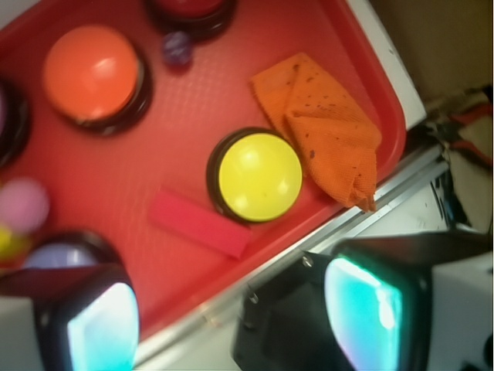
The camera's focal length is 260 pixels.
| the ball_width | 1.0 inches |
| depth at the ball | 8.1 inches |
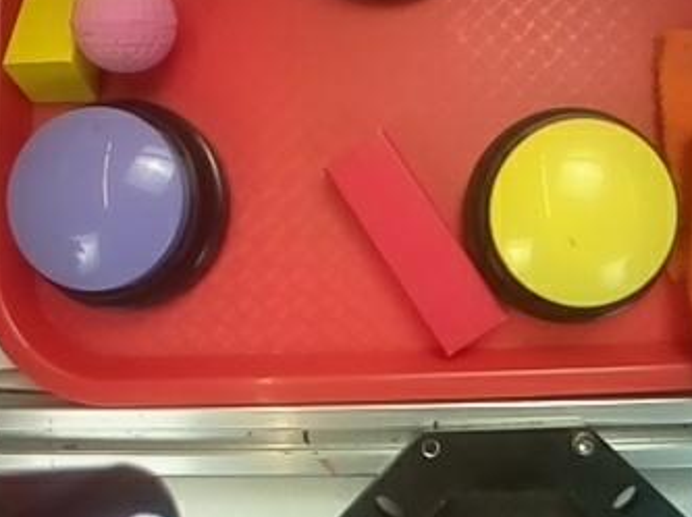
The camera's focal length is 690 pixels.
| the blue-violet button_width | 2.8 inches |
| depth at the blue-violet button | 10.0 inches |
